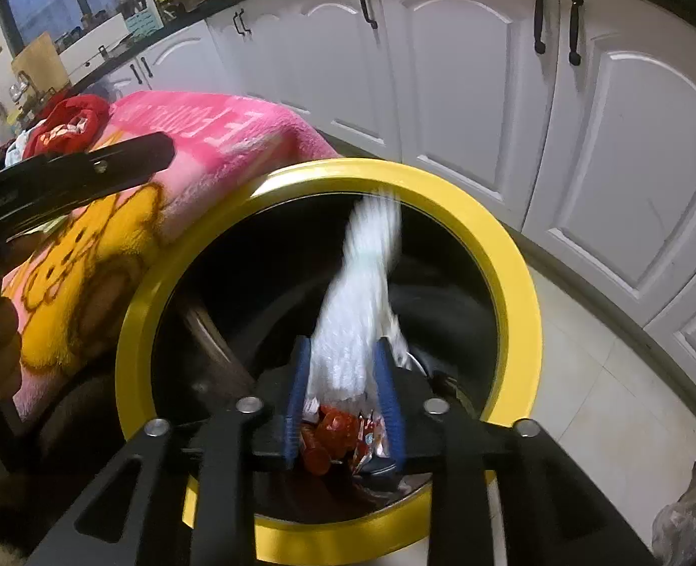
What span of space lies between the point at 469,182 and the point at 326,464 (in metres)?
0.673

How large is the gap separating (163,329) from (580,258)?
2.387 ft

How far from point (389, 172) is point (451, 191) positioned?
5.1 centimetres

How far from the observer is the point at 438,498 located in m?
0.051

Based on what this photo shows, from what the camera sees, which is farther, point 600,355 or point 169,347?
point 600,355

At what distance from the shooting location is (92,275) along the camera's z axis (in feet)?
0.546

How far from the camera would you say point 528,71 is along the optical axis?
36.0 cm

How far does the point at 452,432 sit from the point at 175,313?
0.224 metres

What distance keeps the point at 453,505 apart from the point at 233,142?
0.255 meters

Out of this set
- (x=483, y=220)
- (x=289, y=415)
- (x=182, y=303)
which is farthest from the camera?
(x=182, y=303)

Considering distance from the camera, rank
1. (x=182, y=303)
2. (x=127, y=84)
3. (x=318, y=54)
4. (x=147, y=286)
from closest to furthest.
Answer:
(x=147, y=286), (x=182, y=303), (x=318, y=54), (x=127, y=84)

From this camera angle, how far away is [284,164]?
0.817ft

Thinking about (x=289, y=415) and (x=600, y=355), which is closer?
(x=289, y=415)

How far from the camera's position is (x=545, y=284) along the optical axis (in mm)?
664

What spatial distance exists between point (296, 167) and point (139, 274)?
0.503ft

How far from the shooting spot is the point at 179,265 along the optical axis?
0.729ft

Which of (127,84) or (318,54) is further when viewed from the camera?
(127,84)

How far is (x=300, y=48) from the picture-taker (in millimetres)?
773

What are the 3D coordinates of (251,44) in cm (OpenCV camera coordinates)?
(-39.9, -98.9, 95.5)

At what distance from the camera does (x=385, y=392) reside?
0.295ft

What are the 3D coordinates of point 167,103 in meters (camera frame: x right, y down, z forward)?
(-0.279, -0.275, 0.355)

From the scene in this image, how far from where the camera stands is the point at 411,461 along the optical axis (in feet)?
0.209

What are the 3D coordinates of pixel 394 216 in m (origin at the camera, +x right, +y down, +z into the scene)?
(0.035, -0.050, 0.227)
